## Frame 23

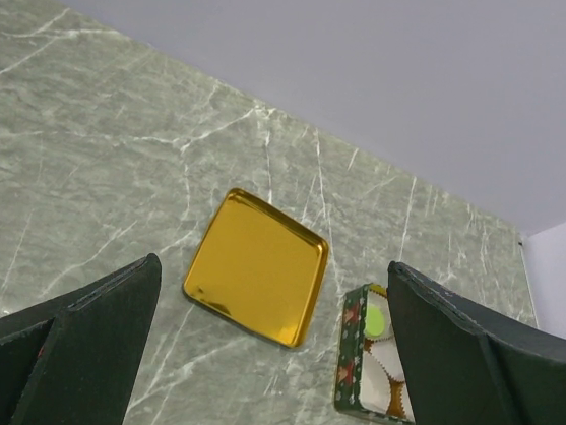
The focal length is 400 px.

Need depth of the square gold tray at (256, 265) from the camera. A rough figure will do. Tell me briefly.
About 54 centimetres.
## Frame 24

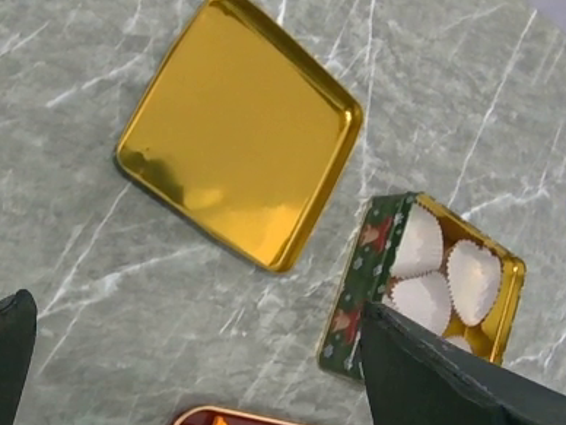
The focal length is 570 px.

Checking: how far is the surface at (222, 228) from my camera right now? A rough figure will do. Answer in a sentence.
I'd estimate 45 centimetres.
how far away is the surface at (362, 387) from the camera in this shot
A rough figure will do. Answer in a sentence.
The surface at (362, 387) sits about 53 centimetres away.
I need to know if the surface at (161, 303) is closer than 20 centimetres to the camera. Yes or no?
no
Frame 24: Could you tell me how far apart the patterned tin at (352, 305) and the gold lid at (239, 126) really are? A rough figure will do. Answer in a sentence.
My estimate is 18 centimetres.
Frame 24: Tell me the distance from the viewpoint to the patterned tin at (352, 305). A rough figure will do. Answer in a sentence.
It's about 49 centimetres away.
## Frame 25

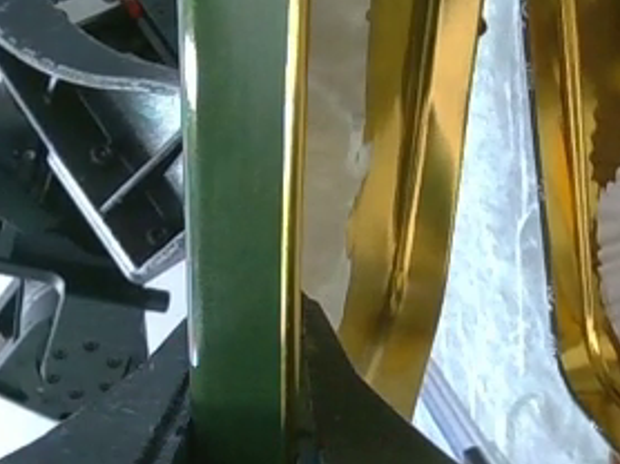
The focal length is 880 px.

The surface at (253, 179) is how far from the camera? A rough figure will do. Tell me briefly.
9 centimetres or so.
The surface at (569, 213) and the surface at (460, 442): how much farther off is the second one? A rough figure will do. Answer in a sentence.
It's 46 centimetres deeper.
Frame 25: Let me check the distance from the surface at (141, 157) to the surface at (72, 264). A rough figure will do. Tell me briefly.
Roughly 14 centimetres.
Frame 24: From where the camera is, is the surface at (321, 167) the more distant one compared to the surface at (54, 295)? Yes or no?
yes
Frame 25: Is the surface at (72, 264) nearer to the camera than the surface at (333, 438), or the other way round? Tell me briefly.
Going with the surface at (333, 438).
